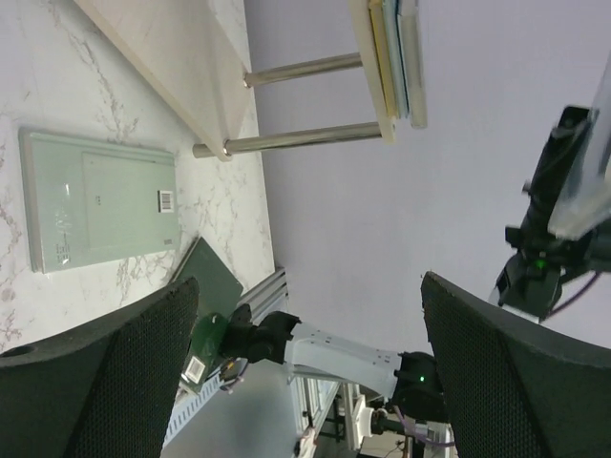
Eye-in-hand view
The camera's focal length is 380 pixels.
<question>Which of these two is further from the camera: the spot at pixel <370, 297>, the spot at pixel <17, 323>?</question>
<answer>the spot at pixel <370, 297></answer>
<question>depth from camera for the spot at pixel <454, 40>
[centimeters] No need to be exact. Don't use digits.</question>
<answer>seventy-five centimetres</answer>
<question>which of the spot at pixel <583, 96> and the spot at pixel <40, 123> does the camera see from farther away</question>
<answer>the spot at pixel <583, 96></answer>
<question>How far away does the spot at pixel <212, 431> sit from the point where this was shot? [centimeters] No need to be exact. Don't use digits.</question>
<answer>sixty-nine centimetres</answer>
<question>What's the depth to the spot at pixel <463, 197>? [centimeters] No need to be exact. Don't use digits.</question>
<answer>eighty-one centimetres</answer>
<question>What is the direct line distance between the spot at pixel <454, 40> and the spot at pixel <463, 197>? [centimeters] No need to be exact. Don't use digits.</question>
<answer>thirty-two centimetres</answer>
